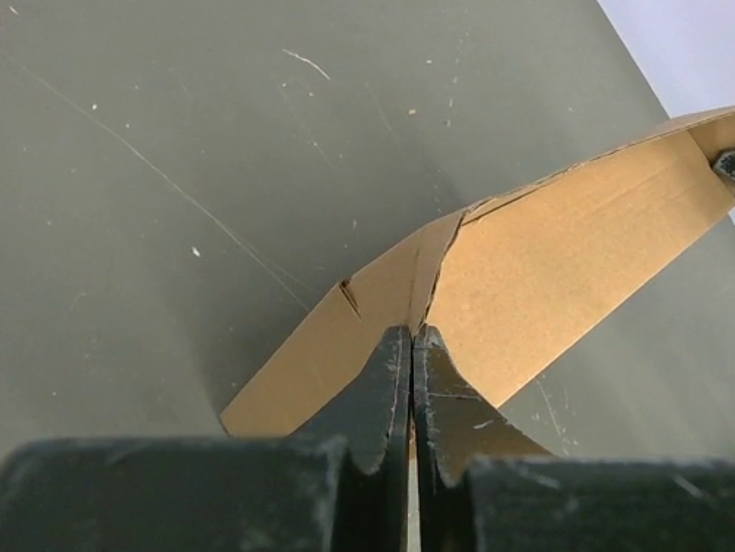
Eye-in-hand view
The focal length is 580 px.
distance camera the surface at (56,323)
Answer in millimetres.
It's roughly 313 millimetres from the lens.
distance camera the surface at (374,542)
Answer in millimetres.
It's roughly 54 millimetres from the lens.
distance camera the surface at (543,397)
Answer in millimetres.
It's roughly 446 millimetres from the lens.
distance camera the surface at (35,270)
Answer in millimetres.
It's roughly 317 millimetres from the lens.
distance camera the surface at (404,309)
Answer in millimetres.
It's roughly 157 millimetres from the lens.
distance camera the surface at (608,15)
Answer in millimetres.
It's roughly 720 millimetres from the lens.
